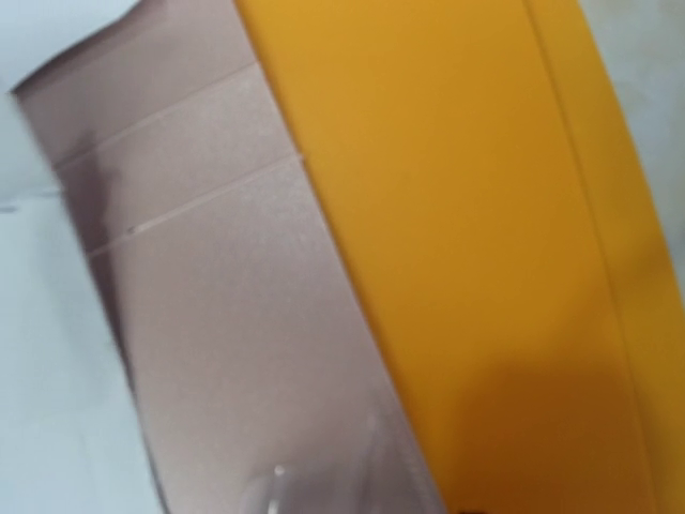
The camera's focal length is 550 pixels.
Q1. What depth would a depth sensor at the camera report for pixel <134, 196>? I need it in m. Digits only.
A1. 0.118

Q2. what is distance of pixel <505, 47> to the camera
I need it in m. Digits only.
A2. 0.107

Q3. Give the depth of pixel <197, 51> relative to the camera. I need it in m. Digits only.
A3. 0.118

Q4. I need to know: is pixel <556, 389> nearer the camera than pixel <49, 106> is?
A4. yep

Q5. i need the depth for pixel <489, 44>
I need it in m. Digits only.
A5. 0.107

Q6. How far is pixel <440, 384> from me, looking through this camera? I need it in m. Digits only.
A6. 0.102

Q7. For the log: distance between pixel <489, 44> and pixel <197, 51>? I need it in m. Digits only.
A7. 0.065

